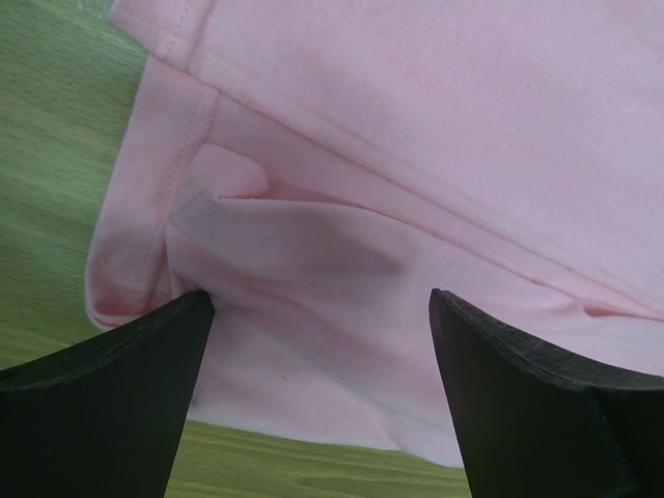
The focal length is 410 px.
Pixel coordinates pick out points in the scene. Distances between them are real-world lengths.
**What is the direct line distance between point (178, 281) and point (447, 354)?**
9.7 centimeters

**What is the direct line distance between point (472, 205) and point (88, 302)?**
14.9 centimeters

**What is the direct line distance between point (541, 170) and point (147, 350)?**
16.0 centimeters

**Need to know if point (541, 170) is further from the camera than point (147, 350). Answer yes or no.**
yes

**Say whether point (472, 205) sits closer to the lens than point (447, 354) does. Answer yes or no.**
no

**point (314, 354) vs point (88, 302), which is further away**
Point (314, 354).

